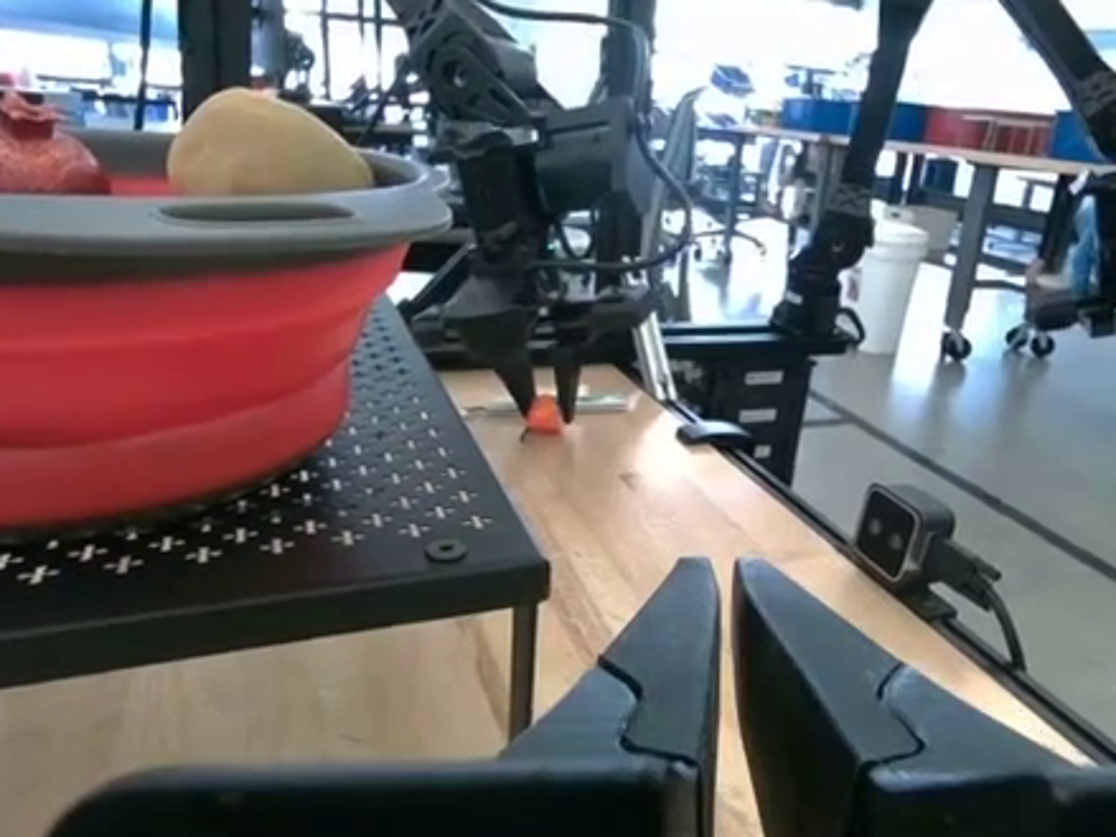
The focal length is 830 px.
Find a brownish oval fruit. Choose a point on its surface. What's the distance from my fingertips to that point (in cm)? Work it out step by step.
Where the fingertips would meet: pixel (718, 587), depth ≈ 11.0 cm
Brownish oval fruit: pixel (255, 146), depth ≈ 24.2 cm
Forward = object depth − fingertip depth = 24.2 − 11.0 = 13.2 cm
Right of the fingertips ≈ -12.5 cm
Down from the fingertips ≈ -10.7 cm
Straight-line distance = √(forward² + right² + down²) = √(13.2² + (-12.5)² + (-10.7)²) = 21.1 cm
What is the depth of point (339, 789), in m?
0.035
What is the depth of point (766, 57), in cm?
482.0
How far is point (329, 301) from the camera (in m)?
0.187
